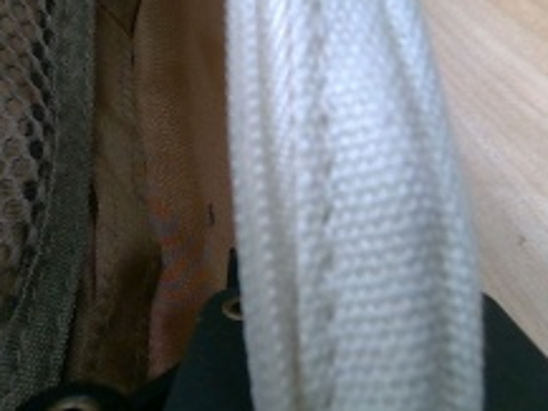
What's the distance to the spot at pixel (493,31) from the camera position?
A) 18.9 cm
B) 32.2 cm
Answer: A) 18.9 cm
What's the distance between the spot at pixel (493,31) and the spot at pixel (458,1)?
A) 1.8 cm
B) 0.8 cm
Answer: A) 1.8 cm
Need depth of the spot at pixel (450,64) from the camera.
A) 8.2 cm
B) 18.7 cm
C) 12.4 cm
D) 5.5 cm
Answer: B) 18.7 cm
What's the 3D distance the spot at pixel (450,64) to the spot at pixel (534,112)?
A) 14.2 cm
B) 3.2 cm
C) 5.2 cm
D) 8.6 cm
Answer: B) 3.2 cm
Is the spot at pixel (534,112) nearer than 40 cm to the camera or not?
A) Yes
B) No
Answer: A) Yes
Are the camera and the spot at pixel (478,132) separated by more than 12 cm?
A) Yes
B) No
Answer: A) Yes
